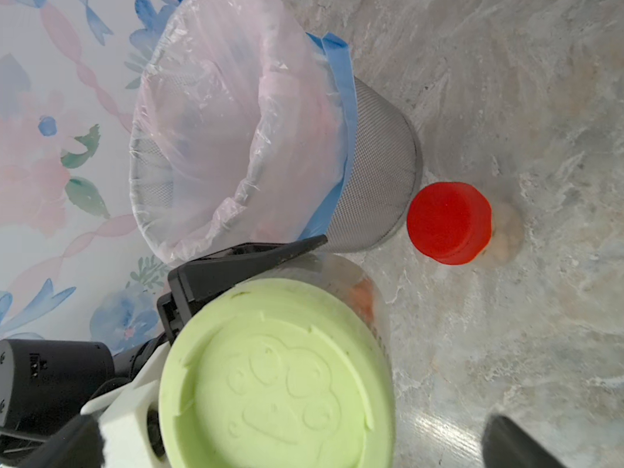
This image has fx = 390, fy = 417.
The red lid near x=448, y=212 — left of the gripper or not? No
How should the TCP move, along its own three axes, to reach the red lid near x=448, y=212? Using the gripper's own axes, the move from the fingertips to the red lid near x=448, y=212 is 5.2 inches right, 2.7 inches down and 9.9 inches forward.
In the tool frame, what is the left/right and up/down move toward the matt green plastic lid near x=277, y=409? The in-plane displacement from the gripper axis to the matt green plastic lid near x=277, y=409 amounts to 0.3 inches left and 1.2 inches down.
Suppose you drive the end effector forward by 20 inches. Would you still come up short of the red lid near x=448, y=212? No
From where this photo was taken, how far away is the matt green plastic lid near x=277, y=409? The camera is 5.3 inches from the matt green plastic lid near x=277, y=409.
